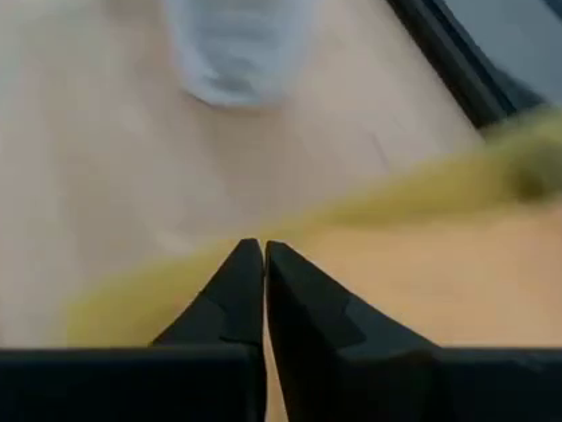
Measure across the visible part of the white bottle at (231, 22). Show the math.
Actual span: about 7.3 cm
Endpoints: (169, 22), (309, 22)
Apparent span = 309 - 169 = 140 px
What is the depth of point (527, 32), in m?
1.307
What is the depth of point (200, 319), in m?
0.065
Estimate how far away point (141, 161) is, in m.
0.267
